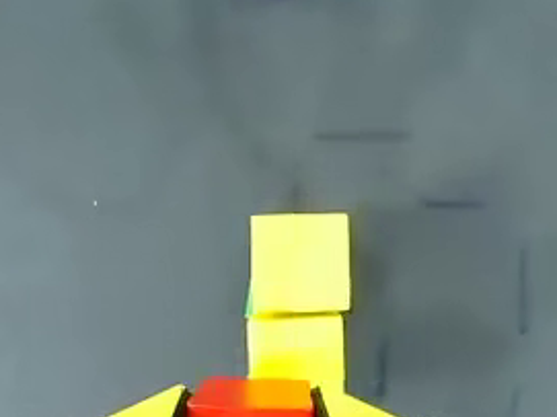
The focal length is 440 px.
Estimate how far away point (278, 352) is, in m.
0.131
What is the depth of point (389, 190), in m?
0.219
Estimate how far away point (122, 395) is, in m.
0.223
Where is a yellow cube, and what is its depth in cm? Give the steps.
Position in the image: (301, 249)
Edges: (301, 214), (301, 313)
Apparent span = 313 - 214 = 99 px
Actual span ≈ 3.0 cm
Depth = focal length × actual span / apparent span = 440 × 3.0 / 99 = 13.3 cm
